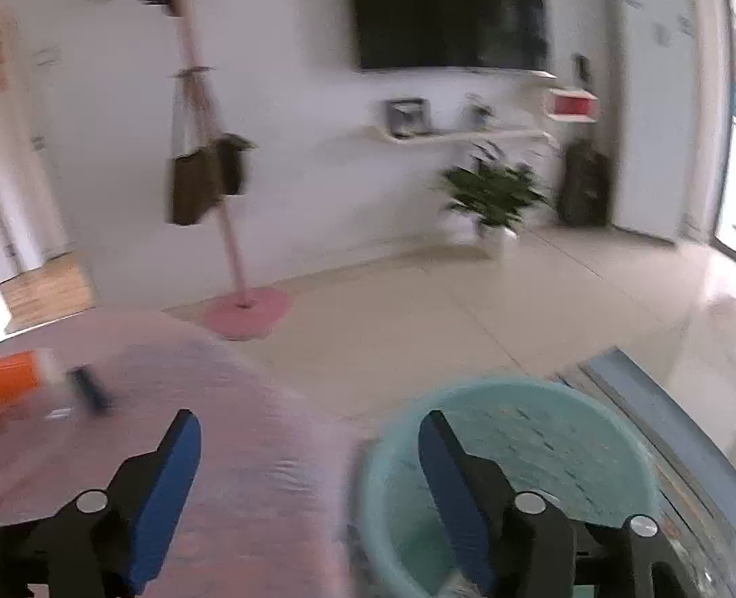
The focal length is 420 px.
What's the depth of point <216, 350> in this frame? 0.35 m.
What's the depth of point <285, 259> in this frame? 1.91 m.
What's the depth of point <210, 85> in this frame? 1.42 m.
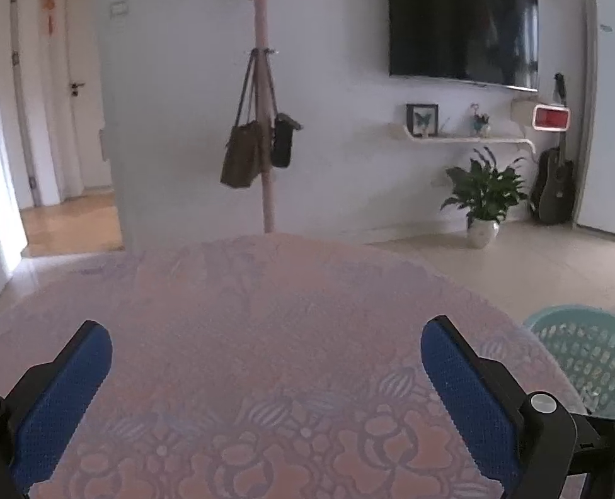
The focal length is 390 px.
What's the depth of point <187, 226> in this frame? 1.83 m.
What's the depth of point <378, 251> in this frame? 0.48 m.
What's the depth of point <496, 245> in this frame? 2.10 m.
